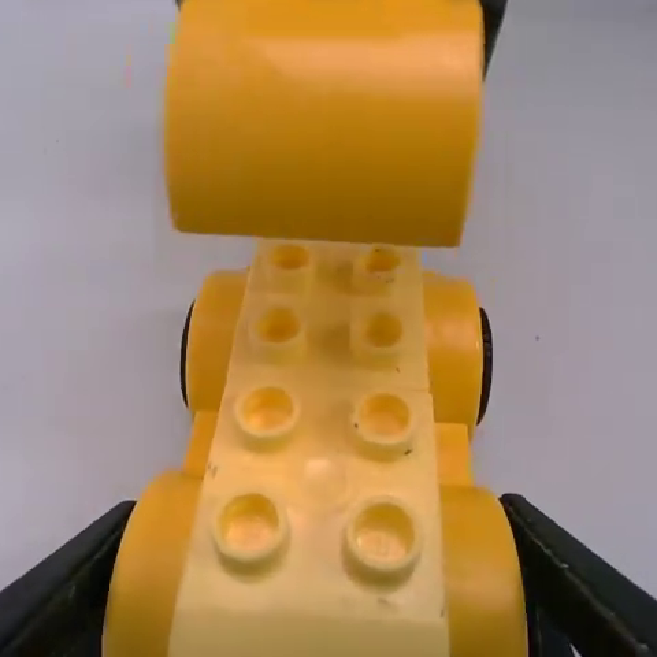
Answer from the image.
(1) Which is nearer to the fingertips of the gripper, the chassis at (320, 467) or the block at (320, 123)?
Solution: Closest is the chassis.
